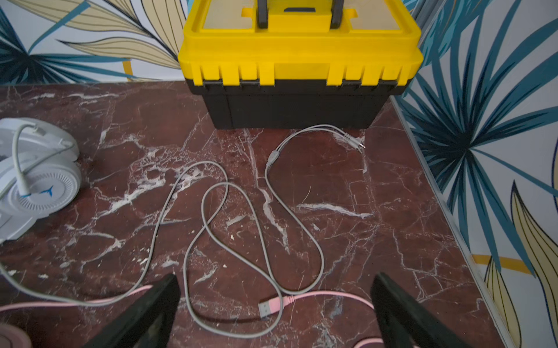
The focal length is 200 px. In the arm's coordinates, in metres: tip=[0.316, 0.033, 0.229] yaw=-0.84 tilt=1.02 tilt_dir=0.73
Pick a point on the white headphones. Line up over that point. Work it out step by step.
White headphones: pixel (41, 157)
Where the gripper would land: (270, 293)
Offset right in the picture: about -0.335 m
Offset up in the picture: about 0.160 m
Picture right, in the arm's axes = (cos(yaw), sin(yaw)) = (cos(-0.84), sin(-0.84)) = (0.667, -0.745)
Picture up, in the arm's axes = (-sin(yaw), cos(yaw)) = (0.745, 0.667)
Move = offset right * picture right + offset up * picture up = -0.335 * (0.667, -0.745) + 0.160 * (0.745, 0.667) = (-0.104, 0.356) m
Target = tip + move = (0.316, 0.033) + (-0.104, 0.356) = (0.212, 0.389) m
Distance to move = sqrt((-0.104)^2 + 0.356^2) = 0.371 m
Lined up already (within 0.02 m)? 0.371 >= 0.02, so no
